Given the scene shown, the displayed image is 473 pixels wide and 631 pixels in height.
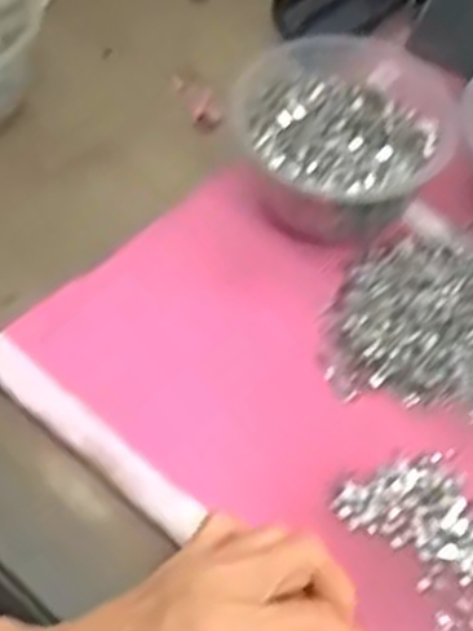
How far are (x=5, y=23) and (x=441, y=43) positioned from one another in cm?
27.4

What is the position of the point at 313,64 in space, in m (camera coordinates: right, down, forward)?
(0.042, -0.137, 0.573)

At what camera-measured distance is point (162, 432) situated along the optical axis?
476 millimetres

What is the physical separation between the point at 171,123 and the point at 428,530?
0.289 m

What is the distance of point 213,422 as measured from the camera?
480 mm

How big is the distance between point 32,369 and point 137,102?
0.207 m

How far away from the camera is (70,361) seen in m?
0.492

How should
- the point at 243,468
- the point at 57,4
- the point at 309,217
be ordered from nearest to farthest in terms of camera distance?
the point at 243,468 → the point at 309,217 → the point at 57,4

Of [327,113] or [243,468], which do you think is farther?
[327,113]

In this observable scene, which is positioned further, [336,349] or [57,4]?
[57,4]

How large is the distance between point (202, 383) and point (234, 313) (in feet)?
0.149

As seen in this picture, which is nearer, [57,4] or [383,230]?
[383,230]

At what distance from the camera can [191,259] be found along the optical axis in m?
0.531

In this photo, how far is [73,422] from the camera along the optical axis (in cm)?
48.0

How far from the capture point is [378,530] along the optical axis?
1.508 ft

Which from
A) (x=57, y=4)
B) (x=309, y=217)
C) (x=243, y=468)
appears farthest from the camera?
(x=57, y=4)

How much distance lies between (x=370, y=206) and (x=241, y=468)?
146 millimetres

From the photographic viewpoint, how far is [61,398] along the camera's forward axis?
48.5 centimetres

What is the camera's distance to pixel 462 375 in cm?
50.6

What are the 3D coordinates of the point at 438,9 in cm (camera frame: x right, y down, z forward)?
(13.2, -19.8, 67.4)

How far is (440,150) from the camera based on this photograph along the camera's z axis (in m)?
0.528

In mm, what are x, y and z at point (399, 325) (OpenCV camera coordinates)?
(83, 5, 520)

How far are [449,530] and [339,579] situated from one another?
0.073 metres
